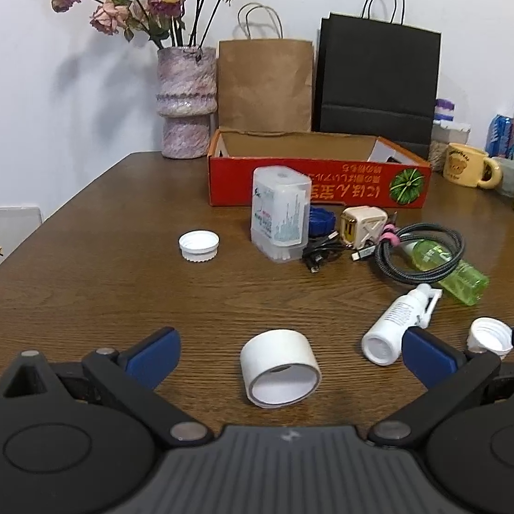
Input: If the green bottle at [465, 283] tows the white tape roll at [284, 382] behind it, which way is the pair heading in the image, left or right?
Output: Right
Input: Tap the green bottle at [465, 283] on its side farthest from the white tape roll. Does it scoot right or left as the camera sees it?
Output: Left
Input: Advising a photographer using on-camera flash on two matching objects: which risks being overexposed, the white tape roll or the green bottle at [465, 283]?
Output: The white tape roll
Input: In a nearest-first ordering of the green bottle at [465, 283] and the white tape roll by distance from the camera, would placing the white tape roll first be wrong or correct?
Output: Correct
